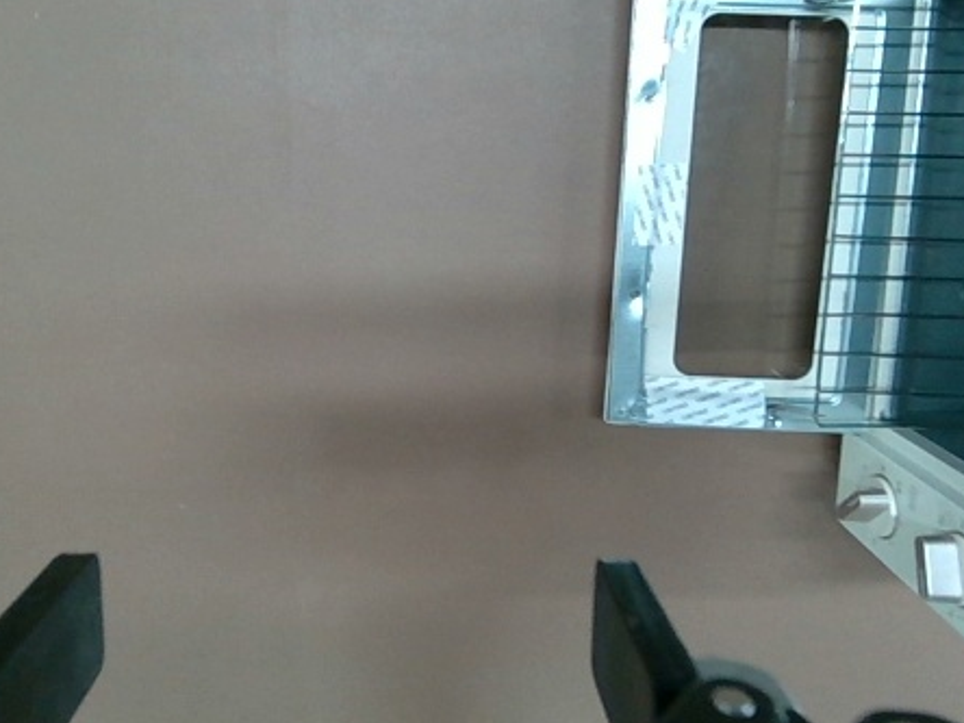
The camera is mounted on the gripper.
* **Image vertical correction to aim the jaws at the knob near [949, 563]:** down
* **gripper advance to level with the knob near [949, 563] (millimetres):** 248
* **the knob near [949, 563] left/right from fingers (millimetres; use signs: + is right):** 276
